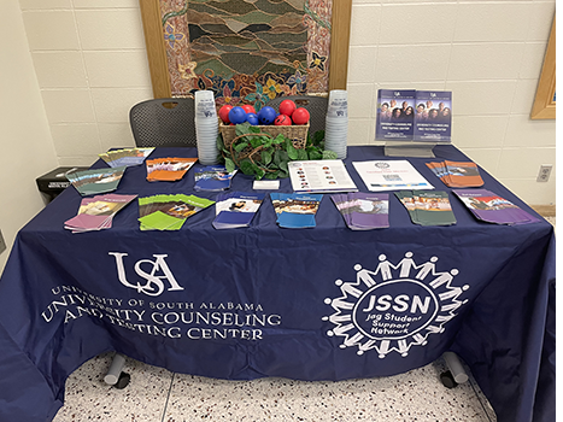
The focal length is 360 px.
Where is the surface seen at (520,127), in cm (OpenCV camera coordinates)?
(150, -53, 230)

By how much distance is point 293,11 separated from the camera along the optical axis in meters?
1.90

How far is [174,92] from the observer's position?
2081mm

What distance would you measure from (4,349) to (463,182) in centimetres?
145

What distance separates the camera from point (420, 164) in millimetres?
1420

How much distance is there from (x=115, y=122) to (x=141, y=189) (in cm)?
121

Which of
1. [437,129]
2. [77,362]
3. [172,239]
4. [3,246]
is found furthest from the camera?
[3,246]

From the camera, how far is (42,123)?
83.8 inches

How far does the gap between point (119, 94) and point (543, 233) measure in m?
2.13

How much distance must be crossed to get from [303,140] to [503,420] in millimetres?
1166

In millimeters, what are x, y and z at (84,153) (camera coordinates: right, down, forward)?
(-1261, -367, 2287)

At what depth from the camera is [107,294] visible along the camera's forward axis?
3.52ft

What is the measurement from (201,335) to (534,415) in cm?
106

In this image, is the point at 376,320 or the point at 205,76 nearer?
the point at 376,320

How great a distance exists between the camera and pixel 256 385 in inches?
53.1

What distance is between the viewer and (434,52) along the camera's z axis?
205 centimetres

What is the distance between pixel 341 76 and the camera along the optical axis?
2061 mm

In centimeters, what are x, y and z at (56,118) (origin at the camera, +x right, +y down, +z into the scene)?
(-137, -56, 216)

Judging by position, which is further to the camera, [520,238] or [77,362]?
[77,362]

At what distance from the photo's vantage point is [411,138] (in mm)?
1524

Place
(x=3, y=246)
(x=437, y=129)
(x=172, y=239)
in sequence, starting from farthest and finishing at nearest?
(x=3, y=246), (x=437, y=129), (x=172, y=239)

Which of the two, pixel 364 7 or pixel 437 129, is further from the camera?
pixel 364 7

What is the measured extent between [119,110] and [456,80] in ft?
6.56
